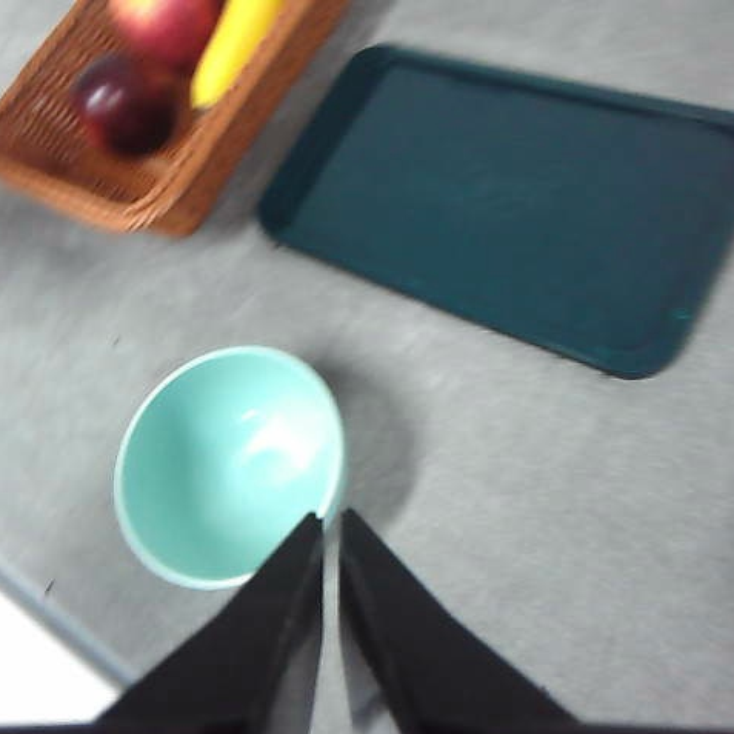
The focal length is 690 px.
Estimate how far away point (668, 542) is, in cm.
31.0
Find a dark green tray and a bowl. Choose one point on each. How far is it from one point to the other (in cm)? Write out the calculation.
Dark green tray: pixel (522, 199), depth ≈ 39.8 cm
Bowl: pixel (233, 463), depth ≈ 39.3 cm
Offset across the image ≈ 22.4 cm
Depth offset = 39.8 - 39.3 = 0.5 cm
Straight-line distance = √(offset across the image² + depth offset²) = √(22.4² + 0.5²) = 22.4 cm
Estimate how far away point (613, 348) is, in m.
0.35
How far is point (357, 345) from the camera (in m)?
0.40
